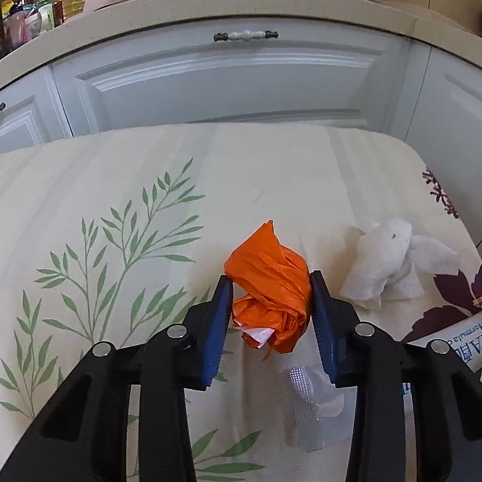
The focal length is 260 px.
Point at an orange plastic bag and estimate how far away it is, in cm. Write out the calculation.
Position in the image: (269, 270)
Edges: (235, 249), (303, 332)
Size in pixels = √((303 - 235)² + (332 - 249)²) = 107 px
Actual size ≈ 4.8 cm
Distance from the camera = focal length · actual size / size in pixels = 260 · 4.8 / 107 = 11.7 cm
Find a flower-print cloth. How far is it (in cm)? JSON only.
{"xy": [69, 246], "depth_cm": 15.3}
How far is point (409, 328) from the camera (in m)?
0.123
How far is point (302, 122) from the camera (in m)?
0.577
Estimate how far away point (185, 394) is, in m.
0.098
